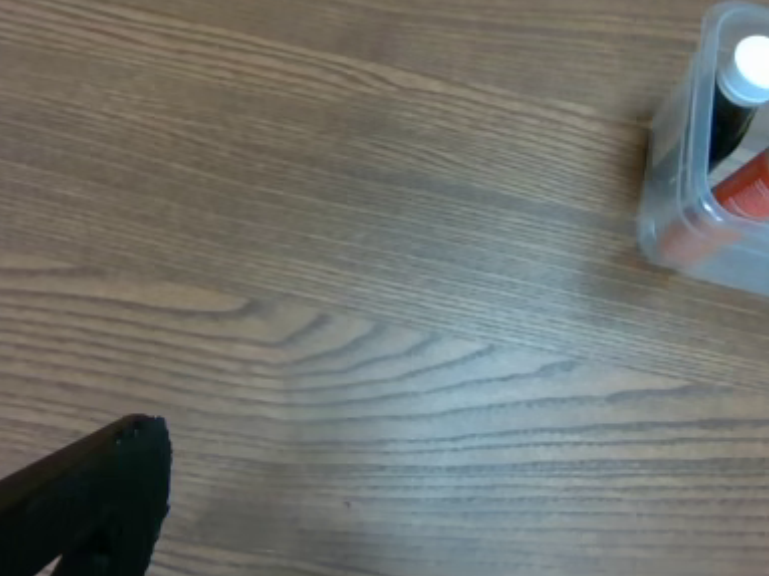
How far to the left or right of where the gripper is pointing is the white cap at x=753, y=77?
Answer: Looks like 13.2 centimetres to the right.
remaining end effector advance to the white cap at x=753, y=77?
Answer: About 23.9 centimetres, forward only.
